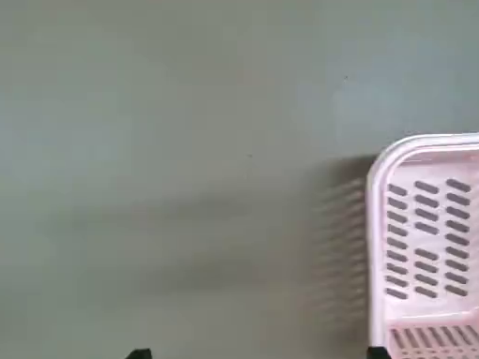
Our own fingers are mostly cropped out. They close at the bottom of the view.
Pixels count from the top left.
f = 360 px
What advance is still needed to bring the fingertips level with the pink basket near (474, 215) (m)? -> 0.329 meters
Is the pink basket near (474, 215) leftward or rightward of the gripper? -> right
